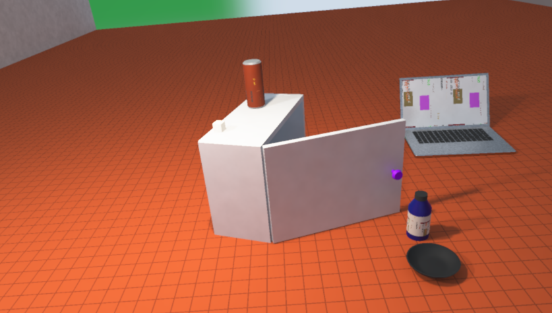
Identify the one closer to the camera: the laptop @ (x=449, y=116) or the can @ (x=254, y=83).
=> The can
Let me know the depth of the surface at (x=248, y=89).
=> 1.138 m
Between the surface at (x=426, y=69) and the cube @ (x=219, y=126), what's the distance?
=> 1.781 m
What is the distance between the camera and the surface at (x=434, y=83)?
=> 1.574 m
How much distance separates the camera from the bottle @ (x=419, y=217)?
=> 0.977 m
